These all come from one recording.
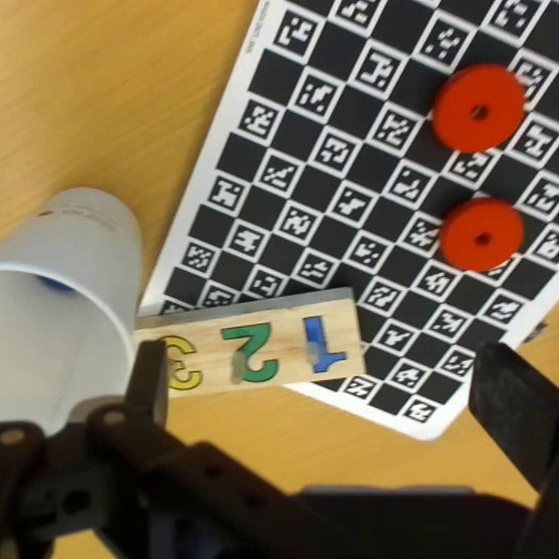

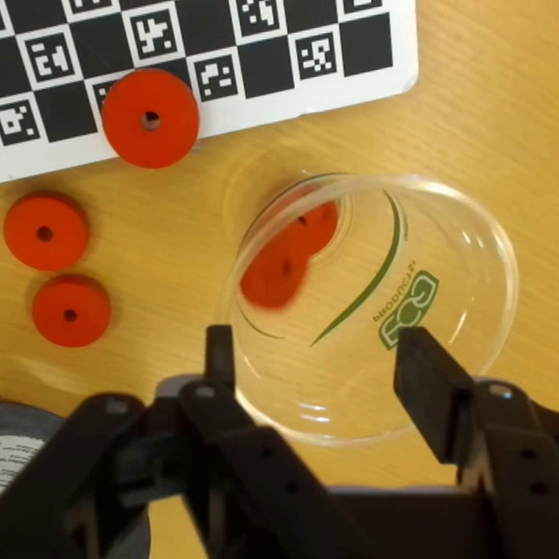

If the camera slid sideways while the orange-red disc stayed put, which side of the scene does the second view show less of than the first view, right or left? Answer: left
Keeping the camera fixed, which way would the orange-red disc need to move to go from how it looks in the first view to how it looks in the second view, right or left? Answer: left
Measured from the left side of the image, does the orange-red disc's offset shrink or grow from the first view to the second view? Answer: shrink
